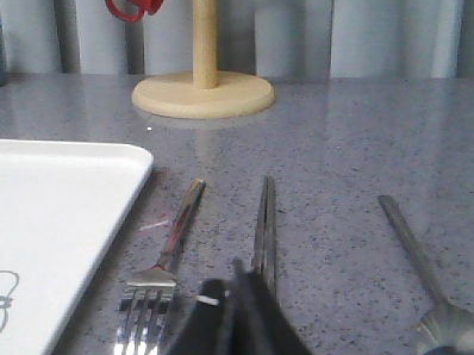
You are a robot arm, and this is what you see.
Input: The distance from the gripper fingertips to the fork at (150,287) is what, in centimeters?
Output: 17.8
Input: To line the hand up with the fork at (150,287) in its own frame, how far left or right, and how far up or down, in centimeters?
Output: left: 4.1 / down: 8.8
